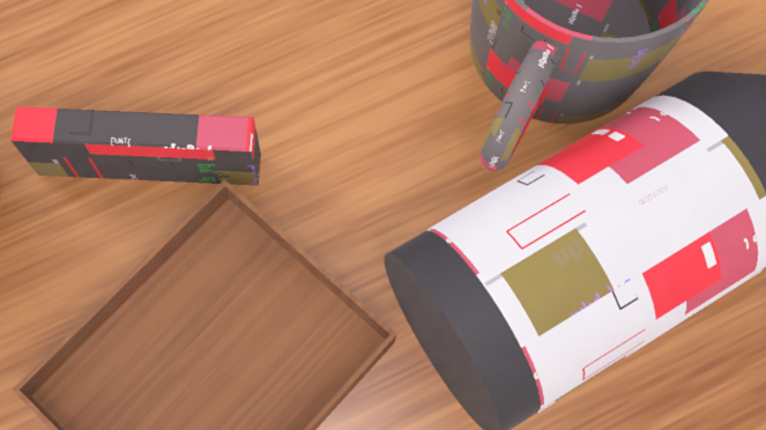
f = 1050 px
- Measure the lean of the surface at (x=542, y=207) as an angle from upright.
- 62 degrees.
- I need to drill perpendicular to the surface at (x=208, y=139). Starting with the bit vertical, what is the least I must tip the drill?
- 0 degrees.
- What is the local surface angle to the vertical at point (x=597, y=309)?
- 56 degrees.
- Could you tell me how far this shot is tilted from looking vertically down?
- 18 degrees.
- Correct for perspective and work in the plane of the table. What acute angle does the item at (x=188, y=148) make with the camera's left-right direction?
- 2 degrees.
